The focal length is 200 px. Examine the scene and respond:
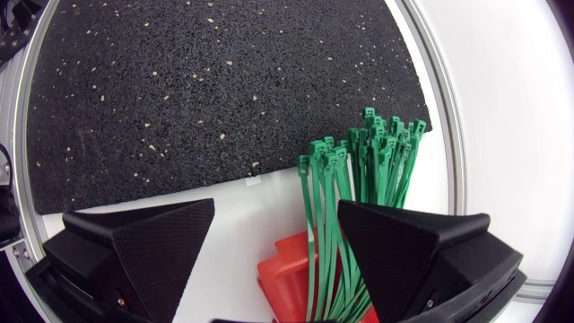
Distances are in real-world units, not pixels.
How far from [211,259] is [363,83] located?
0.265 metres

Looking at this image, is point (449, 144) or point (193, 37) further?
point (449, 144)

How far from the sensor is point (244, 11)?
18.8cm

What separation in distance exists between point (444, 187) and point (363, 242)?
0.390 meters

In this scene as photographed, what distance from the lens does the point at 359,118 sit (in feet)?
0.734

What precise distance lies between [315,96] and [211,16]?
0.473 feet

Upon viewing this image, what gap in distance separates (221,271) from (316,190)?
0.436 feet

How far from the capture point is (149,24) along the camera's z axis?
15.3 cm

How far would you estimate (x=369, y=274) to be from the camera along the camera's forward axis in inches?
2.67

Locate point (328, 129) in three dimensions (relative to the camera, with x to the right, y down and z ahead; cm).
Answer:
(5.3, -2.3, 20.9)

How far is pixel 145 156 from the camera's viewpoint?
0.494 feet

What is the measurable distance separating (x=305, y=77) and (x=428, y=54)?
338 mm

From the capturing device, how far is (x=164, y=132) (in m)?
0.158

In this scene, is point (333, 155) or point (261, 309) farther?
point (261, 309)

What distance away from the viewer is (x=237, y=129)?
17.9 centimetres

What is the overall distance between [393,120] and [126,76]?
0.240 metres

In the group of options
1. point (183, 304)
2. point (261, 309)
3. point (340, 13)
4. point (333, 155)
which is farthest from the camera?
point (340, 13)

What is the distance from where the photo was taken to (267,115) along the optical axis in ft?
0.619

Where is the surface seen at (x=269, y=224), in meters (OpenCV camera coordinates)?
(-0.009, 0.073, 0.194)

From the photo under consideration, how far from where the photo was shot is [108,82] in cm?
13.9

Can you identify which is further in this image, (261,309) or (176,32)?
(261,309)

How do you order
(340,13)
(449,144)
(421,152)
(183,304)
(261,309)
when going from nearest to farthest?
(183,304) → (261,309) → (340,13) → (421,152) → (449,144)

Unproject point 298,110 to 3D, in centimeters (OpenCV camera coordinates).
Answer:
(1.9, -4.0, 19.9)
